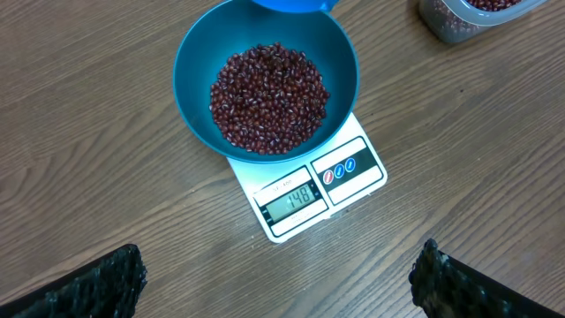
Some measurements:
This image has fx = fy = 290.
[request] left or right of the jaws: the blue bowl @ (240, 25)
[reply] left
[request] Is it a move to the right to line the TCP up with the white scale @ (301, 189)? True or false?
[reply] true
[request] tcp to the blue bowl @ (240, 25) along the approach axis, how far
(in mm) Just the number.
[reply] 260
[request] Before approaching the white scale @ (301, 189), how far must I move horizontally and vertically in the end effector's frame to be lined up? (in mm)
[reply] 20 right / 99 down
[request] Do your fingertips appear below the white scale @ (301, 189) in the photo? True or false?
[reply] true
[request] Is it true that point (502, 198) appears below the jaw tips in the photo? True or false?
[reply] false
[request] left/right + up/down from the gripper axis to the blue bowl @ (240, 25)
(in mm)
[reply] 45 left / 67 up
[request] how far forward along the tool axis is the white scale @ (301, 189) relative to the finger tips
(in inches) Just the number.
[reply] 8.0
